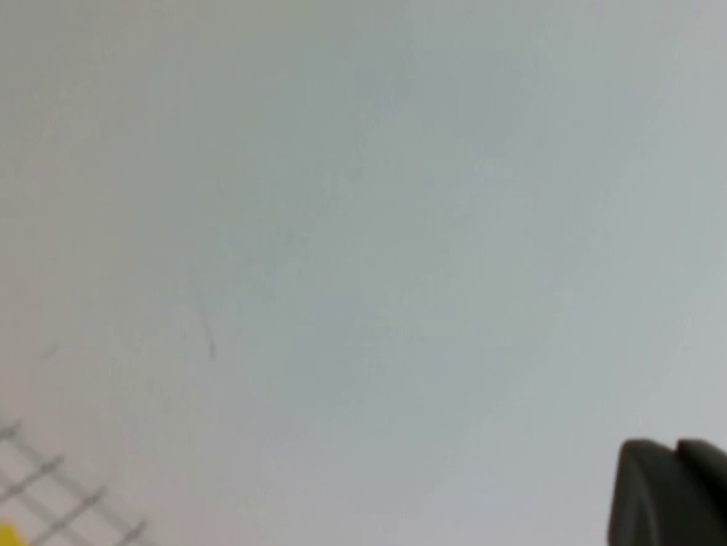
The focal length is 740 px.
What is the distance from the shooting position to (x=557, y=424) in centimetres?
52.7

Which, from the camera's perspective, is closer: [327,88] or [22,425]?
[327,88]

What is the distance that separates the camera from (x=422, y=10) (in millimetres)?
462

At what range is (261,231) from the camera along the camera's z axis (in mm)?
539

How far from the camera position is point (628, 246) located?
1.551 feet

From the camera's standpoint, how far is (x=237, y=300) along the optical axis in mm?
560

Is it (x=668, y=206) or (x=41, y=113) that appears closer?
(x=668, y=206)

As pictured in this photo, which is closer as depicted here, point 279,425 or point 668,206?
point 668,206

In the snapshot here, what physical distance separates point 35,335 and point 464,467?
36.6 cm

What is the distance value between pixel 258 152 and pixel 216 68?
0.062 meters

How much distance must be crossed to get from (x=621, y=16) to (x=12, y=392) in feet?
1.834

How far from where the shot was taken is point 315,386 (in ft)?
1.863

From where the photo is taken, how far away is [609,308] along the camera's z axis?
0.489 meters

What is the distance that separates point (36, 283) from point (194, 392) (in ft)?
0.507

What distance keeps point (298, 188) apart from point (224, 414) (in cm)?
20.1

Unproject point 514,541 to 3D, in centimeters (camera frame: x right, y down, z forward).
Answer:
(11.4, 20.4, 56.7)

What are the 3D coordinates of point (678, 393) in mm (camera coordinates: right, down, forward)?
(209, 80, 497)

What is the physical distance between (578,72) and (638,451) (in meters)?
0.383

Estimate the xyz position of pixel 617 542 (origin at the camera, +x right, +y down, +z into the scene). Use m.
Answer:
(0.039, 0.041, 0.114)

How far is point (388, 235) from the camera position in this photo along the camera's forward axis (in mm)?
514

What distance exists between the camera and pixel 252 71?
505mm
